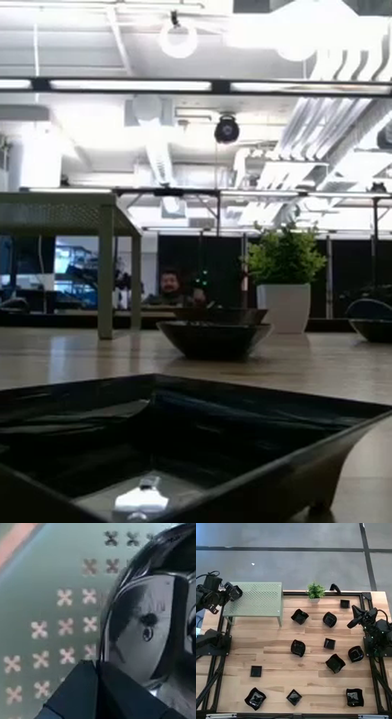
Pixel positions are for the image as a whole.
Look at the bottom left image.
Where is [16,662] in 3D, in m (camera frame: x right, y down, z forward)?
(-0.030, 0.015, 0.127)

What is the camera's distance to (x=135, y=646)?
0.422 feet

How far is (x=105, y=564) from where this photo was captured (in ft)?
0.48

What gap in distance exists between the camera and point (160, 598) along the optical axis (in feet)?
0.43

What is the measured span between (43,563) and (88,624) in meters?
0.03

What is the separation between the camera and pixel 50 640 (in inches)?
5.28

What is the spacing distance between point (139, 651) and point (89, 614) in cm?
2.6

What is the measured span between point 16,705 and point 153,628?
2.24 inches

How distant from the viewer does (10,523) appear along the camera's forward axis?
277mm

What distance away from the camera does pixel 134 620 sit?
128 millimetres

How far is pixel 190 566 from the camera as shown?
0.440 ft

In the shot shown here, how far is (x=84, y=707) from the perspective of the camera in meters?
0.07

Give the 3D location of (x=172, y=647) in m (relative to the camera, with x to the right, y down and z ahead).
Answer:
(0.027, 0.010, 0.135)

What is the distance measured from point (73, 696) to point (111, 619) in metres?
0.05
